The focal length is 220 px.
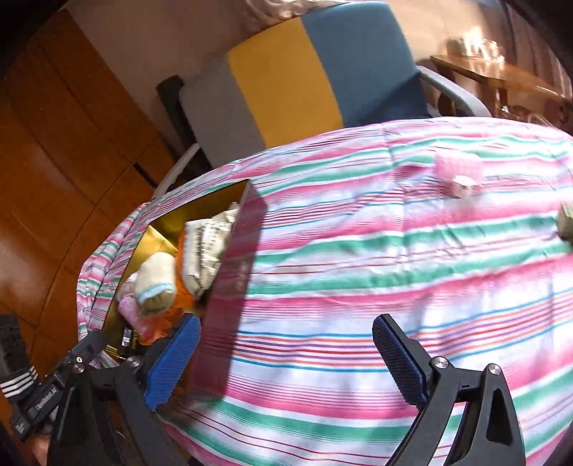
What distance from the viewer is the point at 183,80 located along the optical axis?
0.881 meters

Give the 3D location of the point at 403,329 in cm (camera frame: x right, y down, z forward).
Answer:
(9.5, 6.2, 15.3)

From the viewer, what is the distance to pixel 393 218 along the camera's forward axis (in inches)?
8.66

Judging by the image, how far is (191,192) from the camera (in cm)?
51.0

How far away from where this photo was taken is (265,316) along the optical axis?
0.217 metres

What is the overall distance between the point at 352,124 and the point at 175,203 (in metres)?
0.733

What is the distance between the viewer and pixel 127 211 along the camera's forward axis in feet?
3.559

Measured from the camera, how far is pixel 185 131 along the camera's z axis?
1.046 meters

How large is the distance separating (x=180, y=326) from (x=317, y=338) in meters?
0.124

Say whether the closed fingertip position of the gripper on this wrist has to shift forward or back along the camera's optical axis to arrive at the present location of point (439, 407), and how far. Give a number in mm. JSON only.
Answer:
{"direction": "back", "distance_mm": 87}

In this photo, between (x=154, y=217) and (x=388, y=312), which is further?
(x=154, y=217)

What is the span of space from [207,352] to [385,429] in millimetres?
159

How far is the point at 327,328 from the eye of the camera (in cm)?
18.3

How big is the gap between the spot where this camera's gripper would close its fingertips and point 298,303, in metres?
0.083

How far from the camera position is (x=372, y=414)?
0.122 meters

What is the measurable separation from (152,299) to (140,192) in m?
1.320

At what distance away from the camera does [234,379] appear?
0.187 metres

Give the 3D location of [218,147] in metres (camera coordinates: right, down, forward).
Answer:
(-0.357, -0.549, 1.031)

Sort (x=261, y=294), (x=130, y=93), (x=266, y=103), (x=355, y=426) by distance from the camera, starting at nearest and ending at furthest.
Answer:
(x=355, y=426) < (x=261, y=294) < (x=266, y=103) < (x=130, y=93)

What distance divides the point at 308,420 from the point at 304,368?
4.7cm

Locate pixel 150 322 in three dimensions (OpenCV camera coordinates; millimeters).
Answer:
(-162, 84, 218)

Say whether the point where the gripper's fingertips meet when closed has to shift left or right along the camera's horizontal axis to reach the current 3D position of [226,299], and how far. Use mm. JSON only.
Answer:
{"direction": "left", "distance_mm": 59}

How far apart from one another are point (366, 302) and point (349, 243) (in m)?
0.069

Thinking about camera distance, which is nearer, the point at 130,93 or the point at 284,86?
the point at 284,86

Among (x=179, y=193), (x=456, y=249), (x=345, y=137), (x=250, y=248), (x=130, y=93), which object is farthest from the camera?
(x=130, y=93)

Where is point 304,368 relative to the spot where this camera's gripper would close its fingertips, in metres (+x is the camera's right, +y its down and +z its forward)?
(0.014, 0.062, 0.039)
